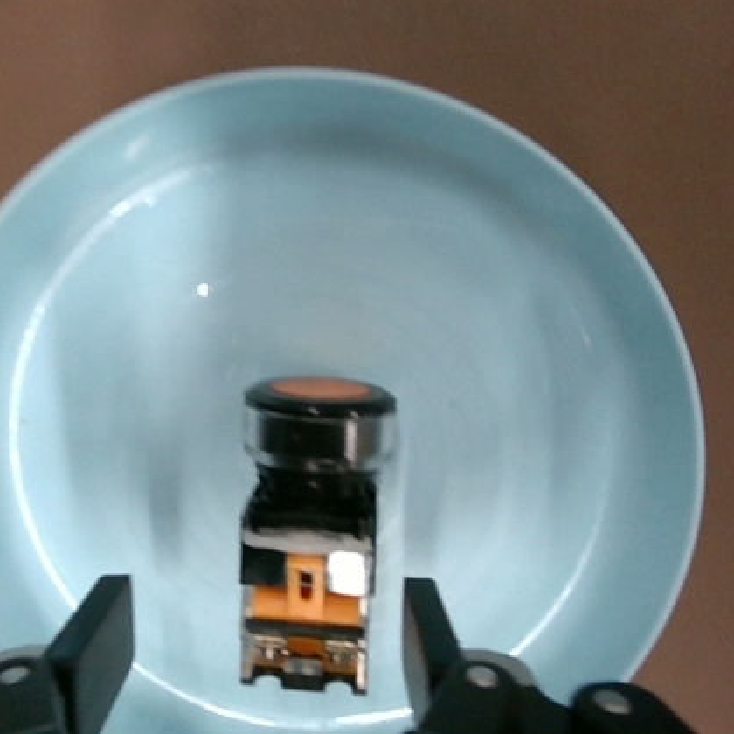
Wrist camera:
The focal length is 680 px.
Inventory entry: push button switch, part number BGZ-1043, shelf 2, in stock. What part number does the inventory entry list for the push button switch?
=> The part number listed is BGZ-1043.
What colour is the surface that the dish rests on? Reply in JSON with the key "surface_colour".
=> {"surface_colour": "brown"}
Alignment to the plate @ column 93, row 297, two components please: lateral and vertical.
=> Move 4 cm to the left and 8 cm up.
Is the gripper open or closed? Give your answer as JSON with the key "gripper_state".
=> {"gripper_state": "open"}
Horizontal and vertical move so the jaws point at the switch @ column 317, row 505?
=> Move 1 cm to the right and 4 cm up.
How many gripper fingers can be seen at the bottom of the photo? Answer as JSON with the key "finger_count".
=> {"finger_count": 2}
